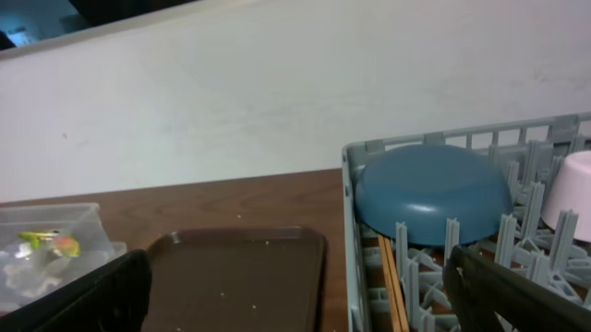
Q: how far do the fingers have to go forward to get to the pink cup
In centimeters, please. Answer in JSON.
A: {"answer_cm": 21.8}
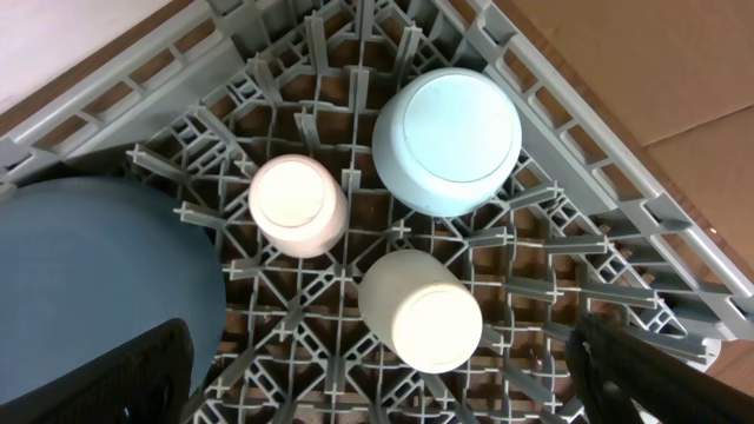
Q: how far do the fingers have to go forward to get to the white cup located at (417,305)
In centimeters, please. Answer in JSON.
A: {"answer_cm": 11.1}
